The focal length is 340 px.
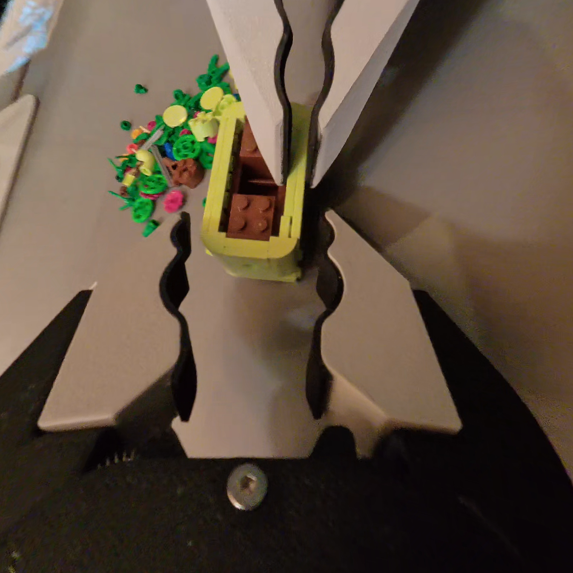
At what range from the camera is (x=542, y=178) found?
125 millimetres

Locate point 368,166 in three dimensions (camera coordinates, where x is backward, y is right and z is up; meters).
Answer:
(-0.153, 0.036, 0.055)

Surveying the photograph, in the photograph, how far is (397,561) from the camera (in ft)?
0.160

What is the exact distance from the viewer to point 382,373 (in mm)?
76

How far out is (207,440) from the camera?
0.525 feet

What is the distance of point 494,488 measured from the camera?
6.1 centimetres

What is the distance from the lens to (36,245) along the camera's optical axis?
10.54 inches

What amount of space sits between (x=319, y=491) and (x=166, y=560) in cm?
2.2

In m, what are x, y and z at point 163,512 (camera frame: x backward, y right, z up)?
(-0.049, -0.018, -0.031)

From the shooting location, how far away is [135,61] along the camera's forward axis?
0.265 metres

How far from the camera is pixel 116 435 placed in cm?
6.2

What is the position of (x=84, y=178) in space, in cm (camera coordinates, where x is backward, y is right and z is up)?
(-25.8, -16.8, 9.0)

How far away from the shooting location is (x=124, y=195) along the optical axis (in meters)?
0.225
